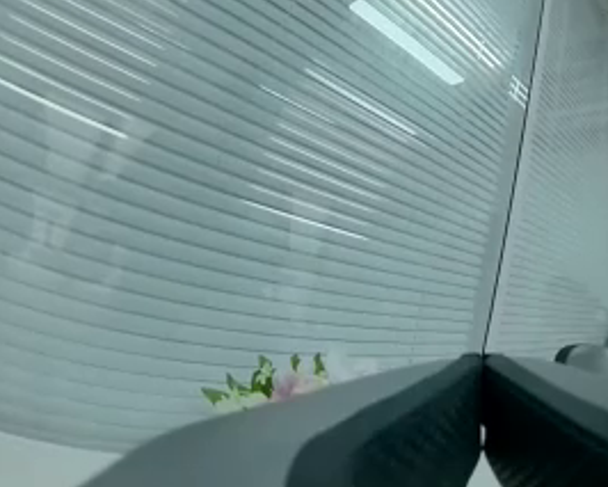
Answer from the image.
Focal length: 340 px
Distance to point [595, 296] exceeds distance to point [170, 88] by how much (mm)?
The gap is 449 mm.
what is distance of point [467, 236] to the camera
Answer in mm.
About 606 mm.
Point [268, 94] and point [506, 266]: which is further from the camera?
Point [506, 266], by depth.
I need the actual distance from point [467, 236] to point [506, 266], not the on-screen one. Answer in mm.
111 mm
